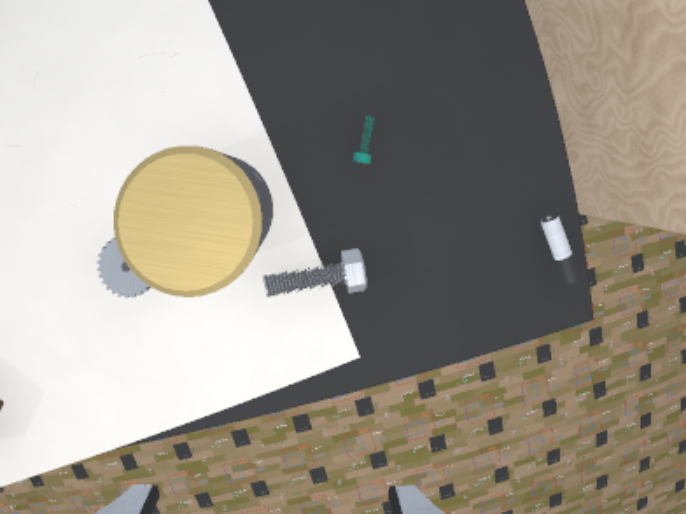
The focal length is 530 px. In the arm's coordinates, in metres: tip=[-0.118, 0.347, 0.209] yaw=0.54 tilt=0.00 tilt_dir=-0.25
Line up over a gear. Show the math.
Gear: pixel (118, 273)
Where the gripper would land: (288, 311)
Error right in the picture ≈ -0.116 m
Error up in the picture ≈ 0.031 m
Picture right, in the arm's axes = (cos(yaw), sin(yaw)) = (cos(0.54), sin(0.54)) = (0.858, 0.514)
Picture up, in the arm's axes = (-sin(yaw), cos(yaw)) = (-0.514, 0.858)
Move = error right × picture right + error up × picture up = -0.116 × (0.858, 0.514) + 0.031 × (-0.514, 0.858) = (-0.115, -0.033) m
Target = tip + move = (-0.118, 0.347) + (-0.115, -0.033) = (-0.233, 0.314) m
Length of the move = √((-0.115)² + (-0.033)²) = 0.120 m
Already lined up (within 0.02 m)? 0.120 ≥ 0.02, so no
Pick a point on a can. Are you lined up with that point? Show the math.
Can: pixel (191, 219)
Where the gripper would land: (288, 311)
Error right in the picture ≈ -0.042 m
Error up in the picture ≈ 0.073 m
Picture right, in the arm's axes = (cos(yaw), sin(yaw)) = (cos(0.54), sin(0.54)) = (0.858, 0.514)
Picture up, in the arm's axes = (-sin(yaw), cos(yaw)) = (-0.514, 0.858)
Move = error right × picture right + error up × picture up = -0.042 × (0.858, 0.514) + 0.073 × (-0.514, 0.858) = (-0.074, 0.041) m
Target = tip + move = (-0.118, 0.347) + (-0.074, 0.041) = (-0.192, 0.388) m
Length of the move = √((-0.074)² + 0.041²) = 0.085 m
Lined up (within 0.02 m)? 0.085 ≥ 0.02, so no
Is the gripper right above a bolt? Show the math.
Bolt: pixel (321, 277)
Where the gripper would land: (288, 311)
Error right in the picture ≈ 0.022 m
Error up in the picture ≈ 0.027 m
Picture right, in the arm's axes = (cos(yaw), sin(yaw)) = (cos(0.54), sin(0.54)) = (0.858, 0.514)
Picture up, in the arm's axes = (-sin(yaw), cos(yaw)) = (-0.514, 0.858)
Move = error right × picture right + error up × picture up = 0.022 × (0.858, 0.514) + 0.027 × (-0.514, 0.858) = (0.005, 0.034) m
Target = tip + move = (-0.118, 0.347) + (0.005, 0.034) = (-0.113, 0.381) m
Length of the move = √(0.005² + 0.034²) = 0.034 m
Lined up (within 0.02 m)? 0.034 ≥ 0.02, so no
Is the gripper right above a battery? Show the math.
Battery: pixel (560, 249)
Where the gripper would land: (288, 311)
Error right in the picture ≈ 0.194 m
Error up in the picture ≈ 0.047 m
Picture right, in the arm's axes = (cos(yaw), sin(yaw)) = (cos(0.54), sin(0.54)) = (0.858, 0.514)
Picture up, in the arm's axes = (-sin(yaw), cos(yaw)) = (-0.514, 0.858)
Move = error right × picture right + error up × picture up = 0.194 × (0.858, 0.514) + 0.047 × (-0.514, 0.858) = (0.142, 0.140) m
Target = tip + move = (-0.118, 0.347) + (0.142, 0.140) = (0.024, 0.487) m
Length of the move = √(0.142² + 0.140²) = 0.199 m
Lined up (within 0.02 m)? 0.199 ≥ 0.02, so no
